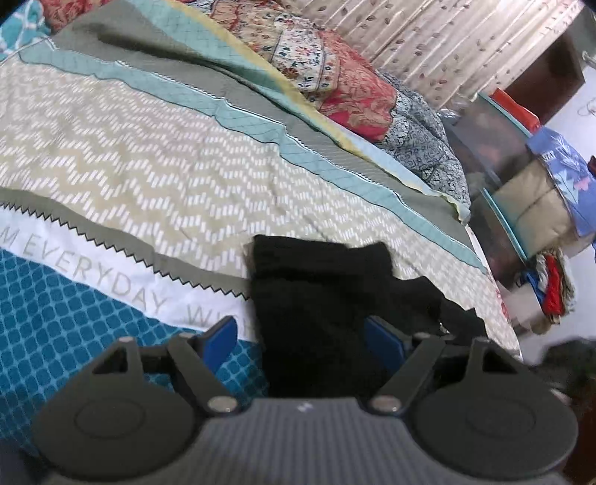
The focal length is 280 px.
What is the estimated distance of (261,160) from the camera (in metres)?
0.407

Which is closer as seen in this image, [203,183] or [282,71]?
[203,183]

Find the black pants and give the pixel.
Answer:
[320, 299]

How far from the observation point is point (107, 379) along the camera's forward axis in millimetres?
58

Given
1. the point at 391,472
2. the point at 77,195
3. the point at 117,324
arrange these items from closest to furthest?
the point at 391,472
the point at 117,324
the point at 77,195

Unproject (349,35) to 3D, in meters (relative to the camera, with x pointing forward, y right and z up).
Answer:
(1.024, 0.215, 1.073)

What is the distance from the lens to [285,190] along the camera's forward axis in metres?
0.398

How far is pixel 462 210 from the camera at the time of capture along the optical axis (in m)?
0.899

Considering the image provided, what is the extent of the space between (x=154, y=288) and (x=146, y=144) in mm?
181

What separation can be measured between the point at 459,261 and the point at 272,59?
2.326 ft

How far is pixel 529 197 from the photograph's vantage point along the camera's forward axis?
2.677ft

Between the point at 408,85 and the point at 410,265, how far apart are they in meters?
1.308

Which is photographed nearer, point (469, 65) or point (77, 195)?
point (77, 195)

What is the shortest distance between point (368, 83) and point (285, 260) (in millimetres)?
661

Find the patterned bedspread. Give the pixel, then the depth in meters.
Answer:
(156, 157), 0.267 meters

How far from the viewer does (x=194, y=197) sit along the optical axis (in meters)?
0.279

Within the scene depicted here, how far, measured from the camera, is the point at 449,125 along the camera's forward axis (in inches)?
50.43

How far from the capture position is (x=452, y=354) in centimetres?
7.7

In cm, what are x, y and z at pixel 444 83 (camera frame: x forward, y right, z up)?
(120.6, 79.2, 97.6)
